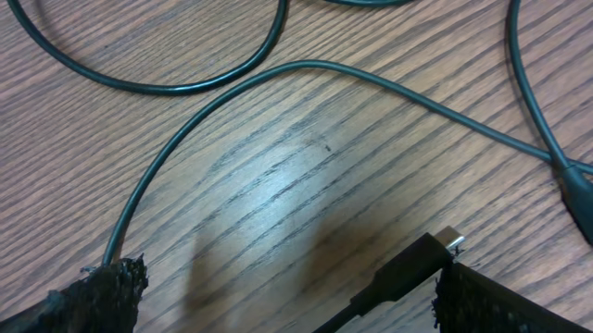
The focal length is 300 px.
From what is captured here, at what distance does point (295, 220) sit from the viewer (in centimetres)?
14.1

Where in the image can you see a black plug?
(407, 272)

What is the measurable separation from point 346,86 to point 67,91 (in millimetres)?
151

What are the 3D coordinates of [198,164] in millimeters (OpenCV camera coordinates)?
(-47, -1, 150)

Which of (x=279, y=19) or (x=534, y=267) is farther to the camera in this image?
(x=279, y=19)

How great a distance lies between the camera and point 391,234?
0.137m

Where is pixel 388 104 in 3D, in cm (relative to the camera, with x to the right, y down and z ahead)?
(4.7, -3.0, 14.8)

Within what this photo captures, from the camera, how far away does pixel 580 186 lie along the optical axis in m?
0.128

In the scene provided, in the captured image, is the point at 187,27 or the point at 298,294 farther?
the point at 187,27

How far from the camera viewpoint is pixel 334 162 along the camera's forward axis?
0.145 meters

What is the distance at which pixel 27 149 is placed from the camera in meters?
0.158

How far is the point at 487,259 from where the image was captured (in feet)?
0.433

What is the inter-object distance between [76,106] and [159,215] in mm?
78

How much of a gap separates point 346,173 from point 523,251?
85mm

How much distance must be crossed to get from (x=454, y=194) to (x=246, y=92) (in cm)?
11.2

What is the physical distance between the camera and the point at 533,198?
5.32 inches

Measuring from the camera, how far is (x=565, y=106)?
0.464 ft

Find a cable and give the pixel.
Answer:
[306, 64]

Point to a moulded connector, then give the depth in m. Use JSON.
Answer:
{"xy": [570, 180], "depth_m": 0.130}
